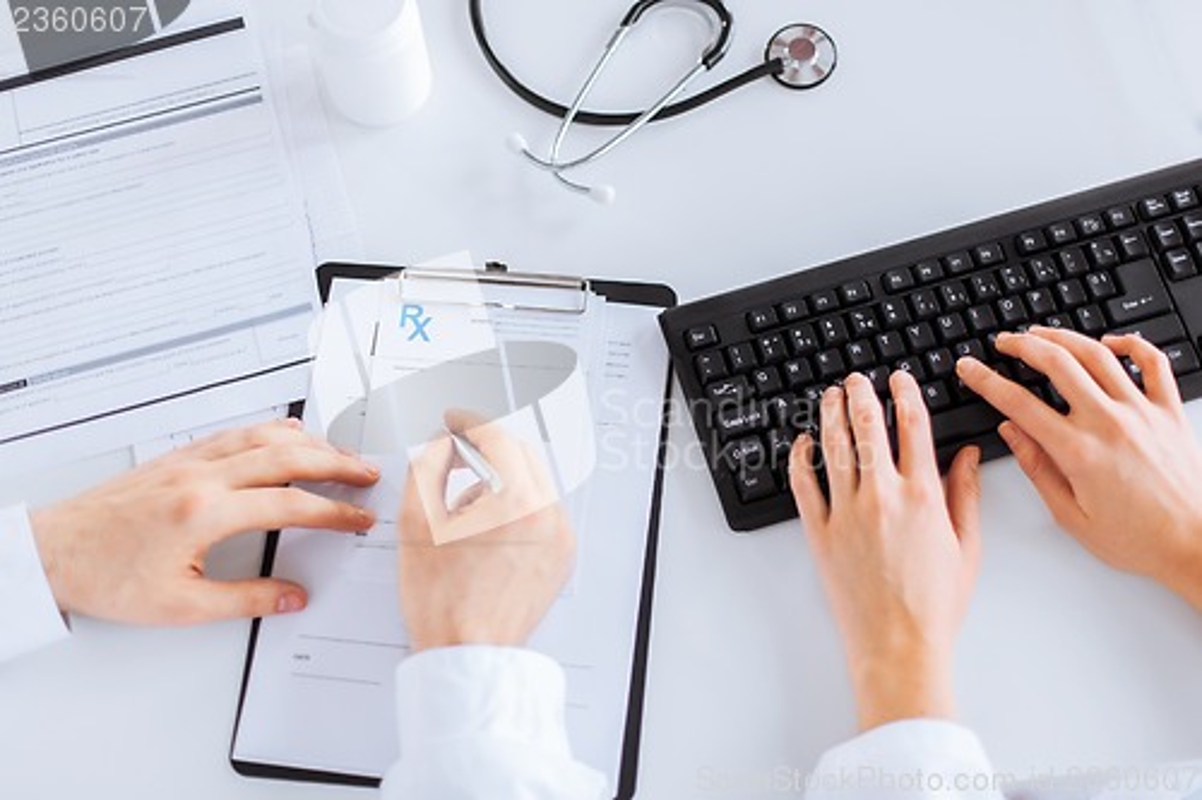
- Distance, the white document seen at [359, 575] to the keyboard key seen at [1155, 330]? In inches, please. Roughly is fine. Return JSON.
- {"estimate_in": 19}
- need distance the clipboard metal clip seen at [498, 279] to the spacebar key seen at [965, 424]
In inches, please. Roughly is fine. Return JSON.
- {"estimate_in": 11}
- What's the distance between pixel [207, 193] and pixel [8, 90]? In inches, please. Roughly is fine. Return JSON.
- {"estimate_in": 6}
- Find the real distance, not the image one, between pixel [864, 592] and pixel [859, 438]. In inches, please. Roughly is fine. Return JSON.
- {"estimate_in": 3}
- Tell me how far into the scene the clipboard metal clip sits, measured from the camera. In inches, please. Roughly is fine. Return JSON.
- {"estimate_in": 43}
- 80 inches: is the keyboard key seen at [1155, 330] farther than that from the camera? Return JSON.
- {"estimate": false}
